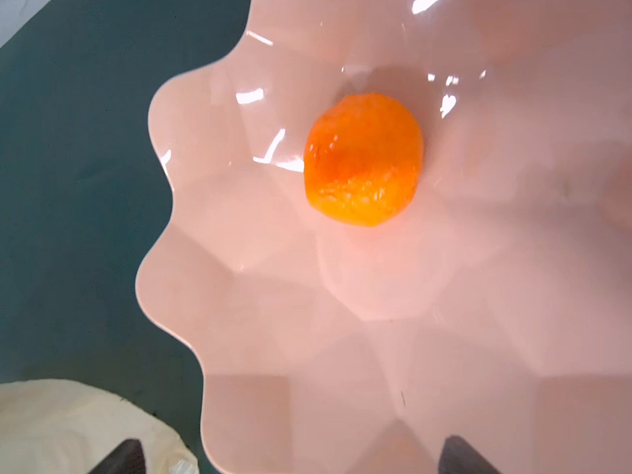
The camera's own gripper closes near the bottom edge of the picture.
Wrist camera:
**Looking at this frame, how far are the fingertips from the pink scalloped bowl seen at [467, 342]?
a: 10.5 centimeters b: 5.3 centimeters c: 2.7 centimeters d: 1.4 centimeters**
a

